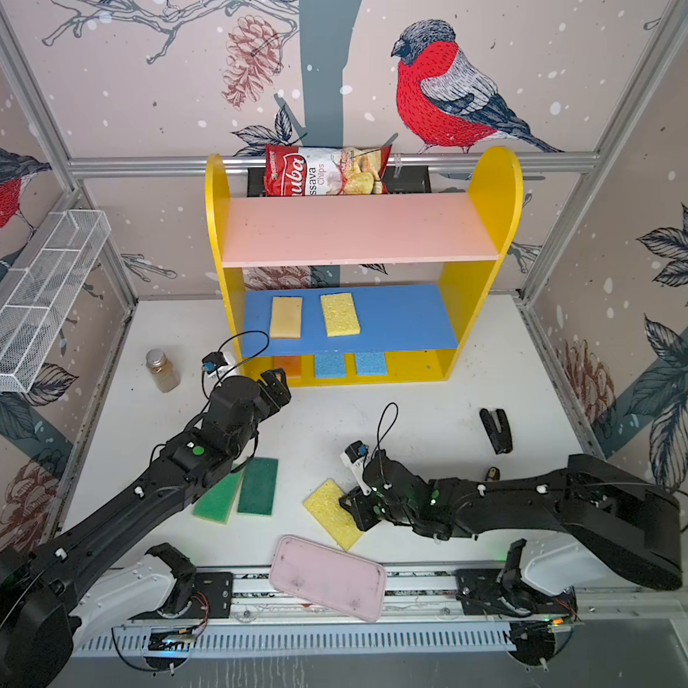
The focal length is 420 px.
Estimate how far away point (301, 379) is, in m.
1.024
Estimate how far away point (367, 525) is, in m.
0.758
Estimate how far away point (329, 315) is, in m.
0.982
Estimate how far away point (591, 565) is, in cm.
50.6
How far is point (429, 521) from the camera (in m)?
0.635
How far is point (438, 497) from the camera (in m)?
0.649
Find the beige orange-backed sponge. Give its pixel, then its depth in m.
(285, 322), 0.962 m
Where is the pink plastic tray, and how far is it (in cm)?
(311, 573), 74.9 cm
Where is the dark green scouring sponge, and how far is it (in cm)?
(259, 479), 86.9 cm
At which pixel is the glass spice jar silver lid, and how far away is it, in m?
(166, 376), 0.980 m
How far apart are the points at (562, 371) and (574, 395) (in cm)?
7.8
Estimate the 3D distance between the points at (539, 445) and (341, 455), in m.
0.472
